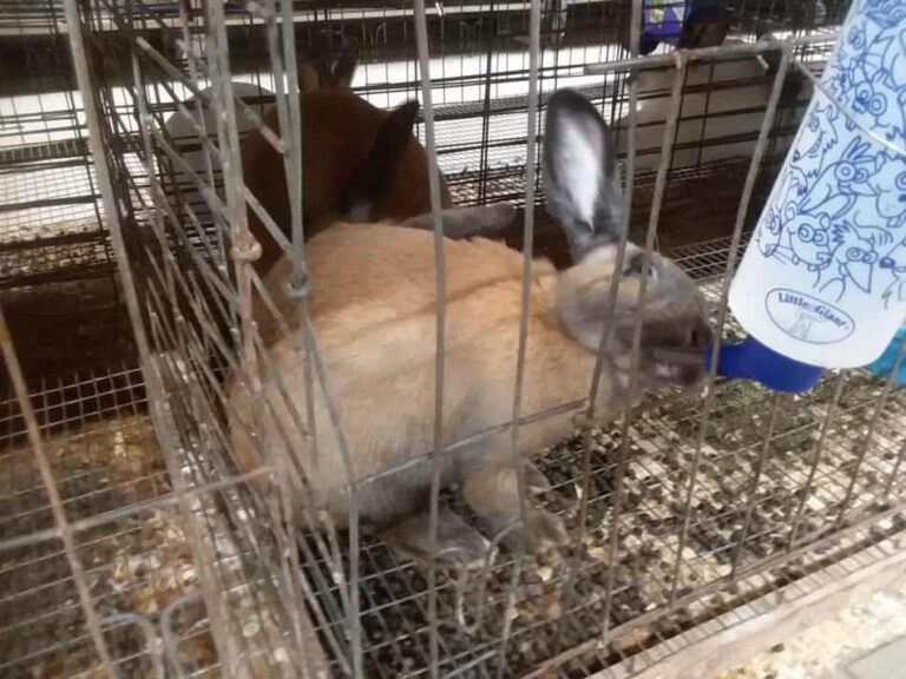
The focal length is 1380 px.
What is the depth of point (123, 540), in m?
0.97
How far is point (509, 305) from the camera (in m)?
0.94
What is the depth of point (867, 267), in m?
0.69
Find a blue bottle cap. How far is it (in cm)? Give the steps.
Position in the image: (763, 367)
Endpoints: (704, 353), (818, 380)
Span in pixels = sqrt((818 - 704)^2 + (380 - 353)^2) = 117 px
Physical span ≈ 6.5 cm
Depth = focal length * physical span / span in pixels = 1380 * 6.5 / 117 = 76.7 cm
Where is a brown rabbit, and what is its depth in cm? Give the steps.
Position in the image: (476, 355)
Endpoints: (245, 468), (631, 245)
Span in pixels = sqrt((631 - 245)^2 + (468 - 245)^2) = 446 px
Physical span ≈ 30.0 cm
Depth = focal length * physical span / span in pixels = 1380 * 30.0 / 446 = 92.8 cm
